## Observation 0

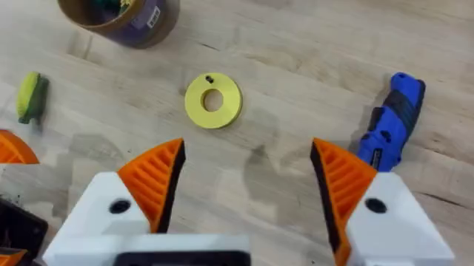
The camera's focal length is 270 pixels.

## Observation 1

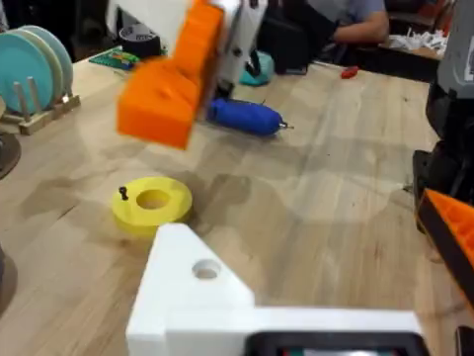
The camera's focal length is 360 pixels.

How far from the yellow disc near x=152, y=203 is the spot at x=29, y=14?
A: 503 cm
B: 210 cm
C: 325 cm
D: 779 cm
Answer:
B
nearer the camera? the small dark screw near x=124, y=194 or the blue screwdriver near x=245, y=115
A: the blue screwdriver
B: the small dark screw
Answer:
B
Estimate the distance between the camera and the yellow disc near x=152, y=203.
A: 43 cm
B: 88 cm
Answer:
A
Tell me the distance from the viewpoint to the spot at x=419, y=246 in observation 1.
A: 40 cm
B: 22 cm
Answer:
A
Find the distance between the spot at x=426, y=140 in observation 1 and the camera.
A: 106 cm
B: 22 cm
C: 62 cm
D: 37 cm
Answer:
C
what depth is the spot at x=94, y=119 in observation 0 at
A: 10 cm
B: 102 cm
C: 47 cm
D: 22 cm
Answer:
C
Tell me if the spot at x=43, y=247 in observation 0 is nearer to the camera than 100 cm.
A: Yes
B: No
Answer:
A
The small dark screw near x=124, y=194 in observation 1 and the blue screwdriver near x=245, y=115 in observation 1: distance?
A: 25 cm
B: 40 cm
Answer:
A
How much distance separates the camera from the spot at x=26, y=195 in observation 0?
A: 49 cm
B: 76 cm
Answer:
A
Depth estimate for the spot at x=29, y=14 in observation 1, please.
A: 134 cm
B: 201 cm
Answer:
B
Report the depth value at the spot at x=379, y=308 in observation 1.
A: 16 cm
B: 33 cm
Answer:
B
